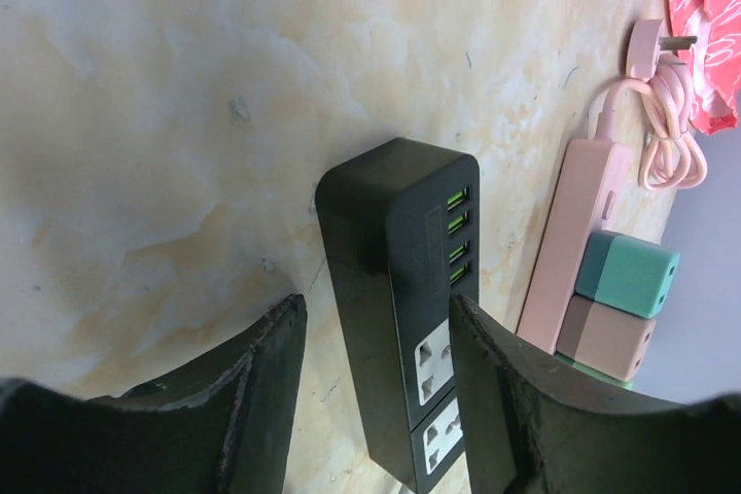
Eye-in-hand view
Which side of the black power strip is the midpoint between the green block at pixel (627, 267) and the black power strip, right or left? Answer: right
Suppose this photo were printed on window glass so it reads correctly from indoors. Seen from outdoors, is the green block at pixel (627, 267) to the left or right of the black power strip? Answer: left
